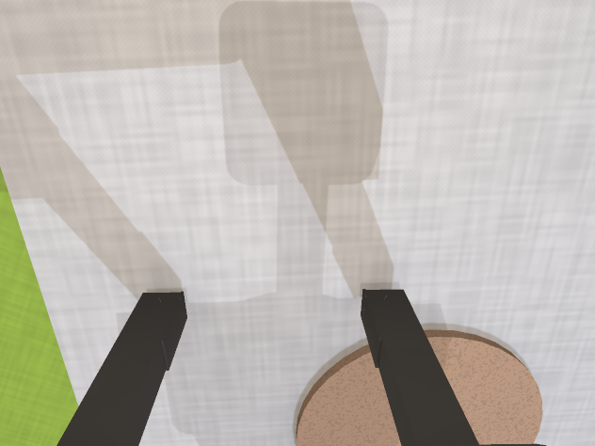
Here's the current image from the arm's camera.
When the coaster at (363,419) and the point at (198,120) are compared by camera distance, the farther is the coaster at (363,419).
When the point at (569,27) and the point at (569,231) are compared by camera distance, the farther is the point at (569,231).
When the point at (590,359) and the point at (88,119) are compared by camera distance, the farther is the point at (590,359).
